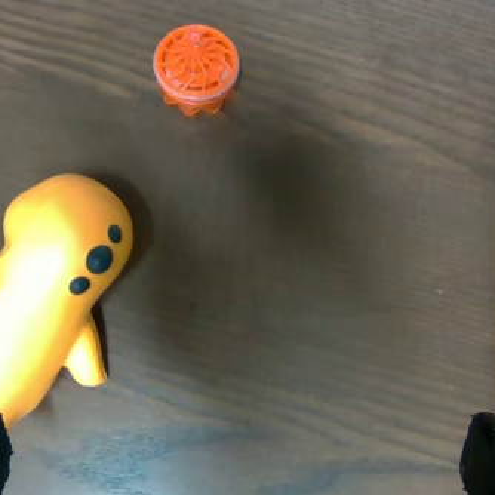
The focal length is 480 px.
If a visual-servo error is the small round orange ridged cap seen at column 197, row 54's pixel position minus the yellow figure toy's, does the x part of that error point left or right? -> Right.
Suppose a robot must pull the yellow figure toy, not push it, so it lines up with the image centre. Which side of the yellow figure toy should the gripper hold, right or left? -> Right.
